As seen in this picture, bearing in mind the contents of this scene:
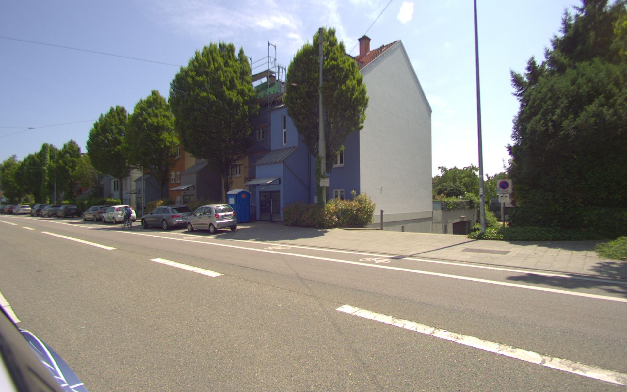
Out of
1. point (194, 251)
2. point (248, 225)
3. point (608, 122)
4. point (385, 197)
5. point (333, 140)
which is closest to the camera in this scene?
point (194, 251)

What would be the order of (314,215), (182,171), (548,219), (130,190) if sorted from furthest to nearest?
(130,190) → (182,171) → (314,215) → (548,219)

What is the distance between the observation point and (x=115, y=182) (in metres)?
47.8

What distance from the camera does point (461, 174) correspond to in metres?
48.8

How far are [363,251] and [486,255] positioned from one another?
355 centimetres

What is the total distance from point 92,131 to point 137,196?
10106 millimetres

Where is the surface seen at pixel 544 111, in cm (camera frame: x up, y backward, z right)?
(310, -1244, 901)

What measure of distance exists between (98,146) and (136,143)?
409 inches

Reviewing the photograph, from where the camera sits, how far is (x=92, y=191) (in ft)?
156

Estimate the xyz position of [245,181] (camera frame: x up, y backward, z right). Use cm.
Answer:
(109, -2666, -521)

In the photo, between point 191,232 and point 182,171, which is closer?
point 191,232

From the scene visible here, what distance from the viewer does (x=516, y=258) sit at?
28.5ft

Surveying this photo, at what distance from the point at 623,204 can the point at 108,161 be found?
43.4 metres

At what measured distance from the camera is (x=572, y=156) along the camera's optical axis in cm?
1286

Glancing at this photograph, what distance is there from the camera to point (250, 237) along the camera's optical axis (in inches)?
616

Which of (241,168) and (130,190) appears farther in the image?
(130,190)

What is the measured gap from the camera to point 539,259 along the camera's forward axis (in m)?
8.32

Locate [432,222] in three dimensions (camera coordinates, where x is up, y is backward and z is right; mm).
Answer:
(-2369, -28776, 10976)

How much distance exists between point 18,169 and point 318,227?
229 feet

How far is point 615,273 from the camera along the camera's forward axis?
269 inches

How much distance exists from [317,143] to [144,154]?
2007cm

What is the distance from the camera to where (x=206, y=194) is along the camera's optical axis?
29599 millimetres

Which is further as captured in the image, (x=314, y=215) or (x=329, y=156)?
(x=329, y=156)
